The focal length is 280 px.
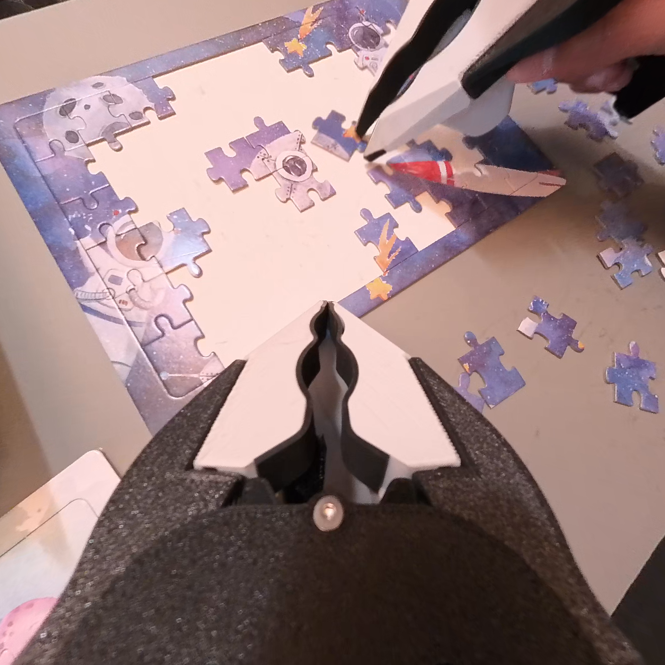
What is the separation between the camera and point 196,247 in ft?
0.516

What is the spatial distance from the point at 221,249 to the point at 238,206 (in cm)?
3.0

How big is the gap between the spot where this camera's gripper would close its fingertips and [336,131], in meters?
0.126

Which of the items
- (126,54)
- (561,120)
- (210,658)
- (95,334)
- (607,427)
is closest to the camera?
(210,658)

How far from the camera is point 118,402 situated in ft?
0.442

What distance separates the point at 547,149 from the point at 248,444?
0.278 m

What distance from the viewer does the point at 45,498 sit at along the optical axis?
12.2cm

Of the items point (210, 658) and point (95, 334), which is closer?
point (210, 658)

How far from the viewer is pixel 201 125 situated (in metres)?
0.177

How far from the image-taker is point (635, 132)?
0.220m

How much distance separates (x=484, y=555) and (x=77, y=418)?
0.168m

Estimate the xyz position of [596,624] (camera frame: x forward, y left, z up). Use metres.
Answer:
(0.042, -0.040, -0.044)

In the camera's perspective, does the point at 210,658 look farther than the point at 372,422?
No

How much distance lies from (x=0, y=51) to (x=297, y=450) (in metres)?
0.299

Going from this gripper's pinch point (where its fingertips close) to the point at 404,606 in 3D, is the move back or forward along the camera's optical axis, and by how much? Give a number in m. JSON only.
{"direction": "back", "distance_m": 0.112}

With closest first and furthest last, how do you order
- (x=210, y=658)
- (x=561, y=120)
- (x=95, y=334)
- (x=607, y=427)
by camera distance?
(x=210, y=658) → (x=95, y=334) → (x=607, y=427) → (x=561, y=120)

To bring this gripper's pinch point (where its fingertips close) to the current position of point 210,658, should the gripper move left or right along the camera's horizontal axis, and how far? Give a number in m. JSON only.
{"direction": "left", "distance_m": 0.016}

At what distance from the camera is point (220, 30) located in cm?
19.6

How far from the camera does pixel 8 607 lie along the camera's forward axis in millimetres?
112

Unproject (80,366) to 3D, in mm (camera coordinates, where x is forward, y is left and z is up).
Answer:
(137, 124, -17)

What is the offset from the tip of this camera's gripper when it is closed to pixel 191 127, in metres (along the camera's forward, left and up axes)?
(0.023, 0.089, 0.115)

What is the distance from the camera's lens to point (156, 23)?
19.0 centimetres

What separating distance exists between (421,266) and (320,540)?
0.511 feet

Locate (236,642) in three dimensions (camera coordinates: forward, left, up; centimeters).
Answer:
(3.8, 1.3, -4.2)

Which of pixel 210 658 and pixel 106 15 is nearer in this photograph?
pixel 210 658

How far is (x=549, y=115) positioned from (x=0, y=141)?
36.3 centimetres

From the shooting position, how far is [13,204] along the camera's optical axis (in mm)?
151
